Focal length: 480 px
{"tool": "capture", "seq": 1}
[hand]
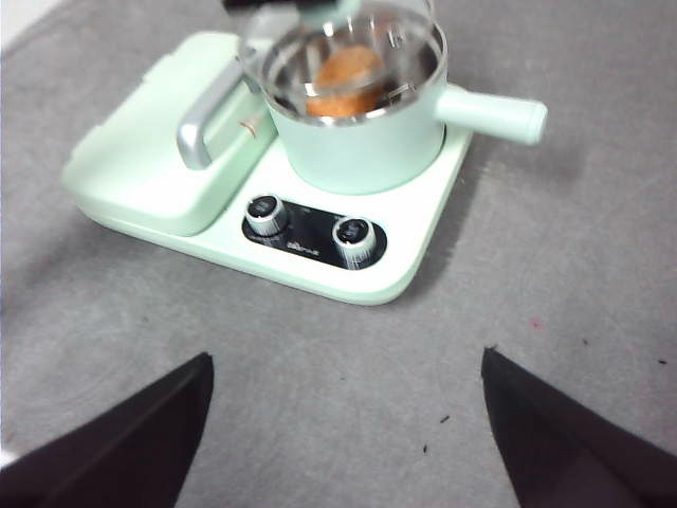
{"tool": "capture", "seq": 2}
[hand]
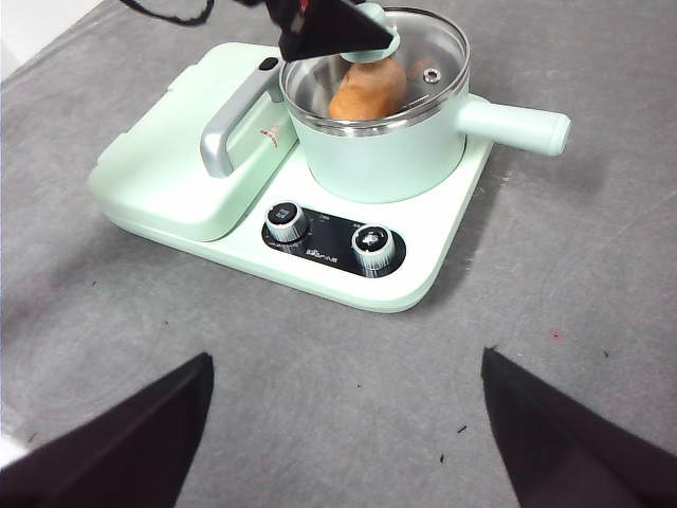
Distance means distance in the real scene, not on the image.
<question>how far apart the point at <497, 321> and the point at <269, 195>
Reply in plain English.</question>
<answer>23.5 centimeters</answer>
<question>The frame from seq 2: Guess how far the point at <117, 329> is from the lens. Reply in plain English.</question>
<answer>About 46.5 centimeters from the camera.</answer>
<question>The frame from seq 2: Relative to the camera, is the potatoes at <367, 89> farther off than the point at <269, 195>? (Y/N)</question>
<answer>N</answer>
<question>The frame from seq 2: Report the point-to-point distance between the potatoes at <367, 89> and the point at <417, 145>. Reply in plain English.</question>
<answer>It comes to 6.3 centimeters.</answer>
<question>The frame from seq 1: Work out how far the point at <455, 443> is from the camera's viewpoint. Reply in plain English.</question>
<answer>About 34.6 centimeters.</answer>
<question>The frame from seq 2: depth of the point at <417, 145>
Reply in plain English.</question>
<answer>Somewhere near 37.7 centimeters.</answer>
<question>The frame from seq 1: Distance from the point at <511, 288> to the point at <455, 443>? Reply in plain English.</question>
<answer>It comes to 13.8 centimeters.</answer>
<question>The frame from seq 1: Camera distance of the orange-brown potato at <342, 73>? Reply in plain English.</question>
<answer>The camera is 38.7 centimeters from the orange-brown potato at <342, 73>.</answer>
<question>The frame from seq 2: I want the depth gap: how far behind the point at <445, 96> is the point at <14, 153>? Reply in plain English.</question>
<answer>The gap is 32.1 centimeters.</answer>
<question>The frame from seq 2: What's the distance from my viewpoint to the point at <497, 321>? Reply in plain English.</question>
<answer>About 39.8 centimeters.</answer>
